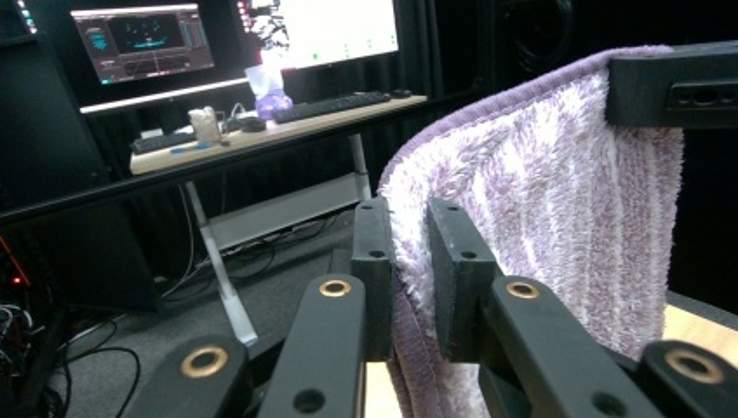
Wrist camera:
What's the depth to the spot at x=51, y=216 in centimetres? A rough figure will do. Approx. 83 centimeters
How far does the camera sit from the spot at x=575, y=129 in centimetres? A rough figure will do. Approx. 13 centimeters
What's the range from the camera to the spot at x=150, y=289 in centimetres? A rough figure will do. Approx. 140 centimeters
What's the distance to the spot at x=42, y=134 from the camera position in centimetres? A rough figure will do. Approx. 125 centimeters
